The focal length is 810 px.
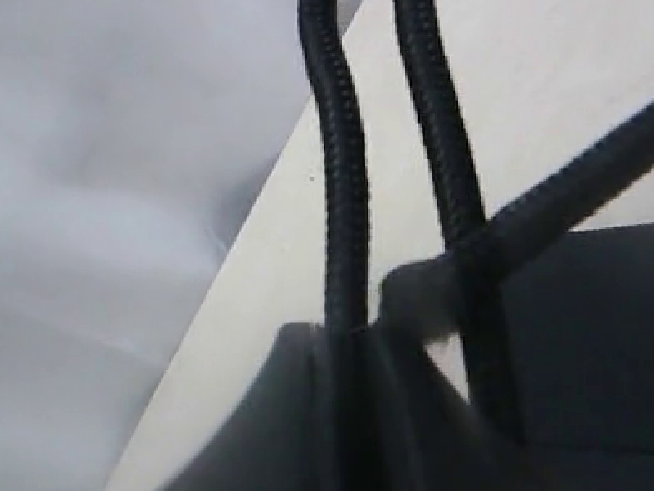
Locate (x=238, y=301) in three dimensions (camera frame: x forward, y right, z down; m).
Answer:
(0.478, -0.052, 0.032)

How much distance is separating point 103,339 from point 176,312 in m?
0.045

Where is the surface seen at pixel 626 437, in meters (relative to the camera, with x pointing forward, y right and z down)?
(0.199, 0.072, 0.046)

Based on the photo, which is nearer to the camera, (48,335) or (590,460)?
(590,460)

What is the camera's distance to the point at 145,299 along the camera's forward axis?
0.485 meters

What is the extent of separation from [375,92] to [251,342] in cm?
15.8

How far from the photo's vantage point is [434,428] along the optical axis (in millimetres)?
89

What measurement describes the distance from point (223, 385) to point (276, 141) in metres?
0.156

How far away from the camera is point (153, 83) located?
0.464 m

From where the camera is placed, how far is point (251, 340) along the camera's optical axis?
1.479 ft

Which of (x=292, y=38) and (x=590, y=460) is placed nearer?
(x=590, y=460)

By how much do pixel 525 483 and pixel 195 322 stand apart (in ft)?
1.435

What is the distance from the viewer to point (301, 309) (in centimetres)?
42.8

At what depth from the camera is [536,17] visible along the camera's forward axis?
0.385 m

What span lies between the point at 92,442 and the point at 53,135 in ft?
0.592

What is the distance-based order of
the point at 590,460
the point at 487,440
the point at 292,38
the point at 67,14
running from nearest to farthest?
the point at 487,440, the point at 590,460, the point at 67,14, the point at 292,38

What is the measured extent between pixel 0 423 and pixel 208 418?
0.374ft

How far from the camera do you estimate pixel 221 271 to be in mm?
506

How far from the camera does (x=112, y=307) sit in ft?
1.561

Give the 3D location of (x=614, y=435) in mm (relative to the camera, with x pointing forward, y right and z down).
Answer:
(201, 70, 46)

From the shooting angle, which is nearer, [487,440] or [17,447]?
[487,440]

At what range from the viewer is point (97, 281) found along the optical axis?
0.468m

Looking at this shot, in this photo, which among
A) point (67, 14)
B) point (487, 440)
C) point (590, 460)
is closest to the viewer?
point (487, 440)
